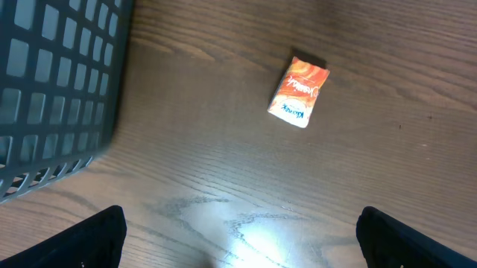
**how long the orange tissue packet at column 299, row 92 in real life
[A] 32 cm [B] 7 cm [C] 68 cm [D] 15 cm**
B

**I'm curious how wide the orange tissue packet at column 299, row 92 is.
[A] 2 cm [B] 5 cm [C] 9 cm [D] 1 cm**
B

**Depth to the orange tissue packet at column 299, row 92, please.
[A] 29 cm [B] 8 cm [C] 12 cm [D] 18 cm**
A

